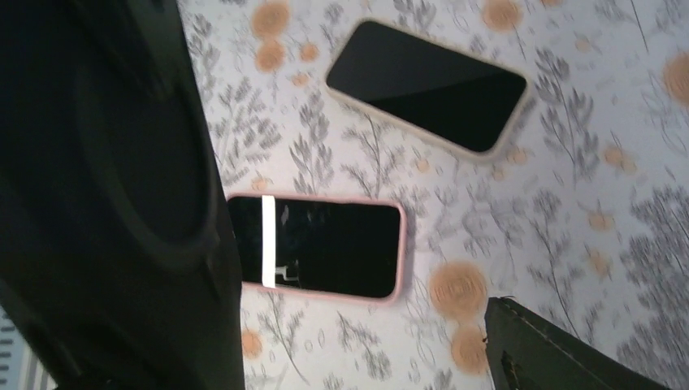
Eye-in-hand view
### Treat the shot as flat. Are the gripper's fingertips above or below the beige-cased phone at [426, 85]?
below

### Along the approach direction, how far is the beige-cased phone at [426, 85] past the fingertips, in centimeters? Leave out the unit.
21.0

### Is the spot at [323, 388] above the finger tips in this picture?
no

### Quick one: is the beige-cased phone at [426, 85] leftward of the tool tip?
no

